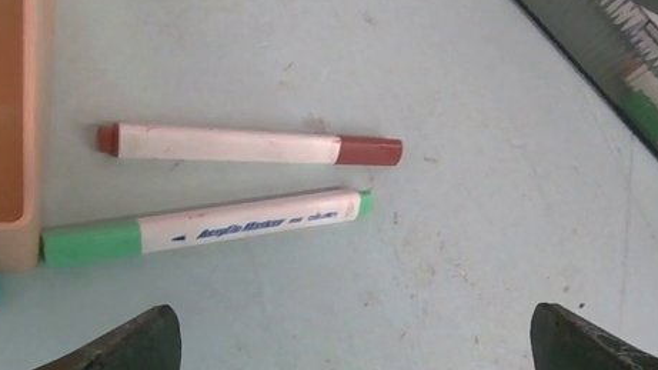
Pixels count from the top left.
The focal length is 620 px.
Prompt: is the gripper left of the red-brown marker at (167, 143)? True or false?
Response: false

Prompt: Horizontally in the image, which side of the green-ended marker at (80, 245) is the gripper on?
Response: right

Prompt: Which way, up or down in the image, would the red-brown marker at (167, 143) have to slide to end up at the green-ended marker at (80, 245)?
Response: down

